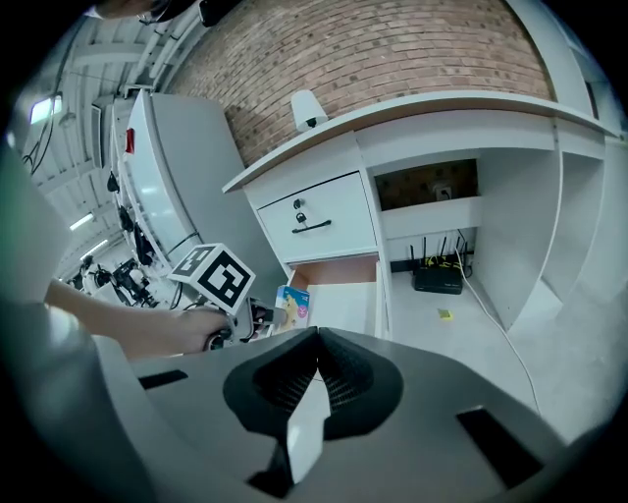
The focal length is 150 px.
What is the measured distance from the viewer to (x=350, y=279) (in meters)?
0.49

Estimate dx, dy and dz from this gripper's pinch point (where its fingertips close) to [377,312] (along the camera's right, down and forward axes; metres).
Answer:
(0.140, 0.089, 0.199)

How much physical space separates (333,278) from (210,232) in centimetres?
64.9

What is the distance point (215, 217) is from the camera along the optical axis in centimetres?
69.4

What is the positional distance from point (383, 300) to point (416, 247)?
2.143ft

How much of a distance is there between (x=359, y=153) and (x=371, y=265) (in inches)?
11.55

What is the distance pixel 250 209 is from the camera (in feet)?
3.06

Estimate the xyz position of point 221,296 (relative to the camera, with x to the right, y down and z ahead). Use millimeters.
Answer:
(-97, 47, 130)

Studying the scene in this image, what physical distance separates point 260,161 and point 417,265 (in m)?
1.02

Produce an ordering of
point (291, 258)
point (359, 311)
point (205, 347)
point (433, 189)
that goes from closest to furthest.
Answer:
point (205, 347) → point (359, 311) → point (291, 258) → point (433, 189)

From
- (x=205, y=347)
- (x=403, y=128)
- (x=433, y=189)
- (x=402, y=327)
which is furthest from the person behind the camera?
(x=433, y=189)

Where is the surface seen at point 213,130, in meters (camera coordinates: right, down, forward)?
(-0.662, -0.755, 0.670)

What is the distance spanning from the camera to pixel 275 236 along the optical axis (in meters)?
0.46

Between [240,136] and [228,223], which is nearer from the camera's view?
[228,223]

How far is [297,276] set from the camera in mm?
550

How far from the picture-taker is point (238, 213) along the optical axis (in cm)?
84.2

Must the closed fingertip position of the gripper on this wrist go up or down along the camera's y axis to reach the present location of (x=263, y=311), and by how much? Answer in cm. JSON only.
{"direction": "down", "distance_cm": 4.0}

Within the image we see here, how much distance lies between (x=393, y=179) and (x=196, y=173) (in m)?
1.06

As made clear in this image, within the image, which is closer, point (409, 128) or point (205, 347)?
point (205, 347)

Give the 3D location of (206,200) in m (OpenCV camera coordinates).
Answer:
(-0.583, -0.254, 0.651)

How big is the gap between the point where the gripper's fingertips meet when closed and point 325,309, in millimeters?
412

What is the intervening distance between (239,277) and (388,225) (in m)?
0.77

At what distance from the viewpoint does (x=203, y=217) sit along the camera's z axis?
63.1 centimetres

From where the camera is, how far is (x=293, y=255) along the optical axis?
0.47 metres

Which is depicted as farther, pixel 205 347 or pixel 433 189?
pixel 433 189

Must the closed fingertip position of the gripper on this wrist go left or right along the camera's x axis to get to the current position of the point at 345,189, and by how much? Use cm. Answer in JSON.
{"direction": "right", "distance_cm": 6.9}

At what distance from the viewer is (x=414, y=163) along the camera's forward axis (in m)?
0.56
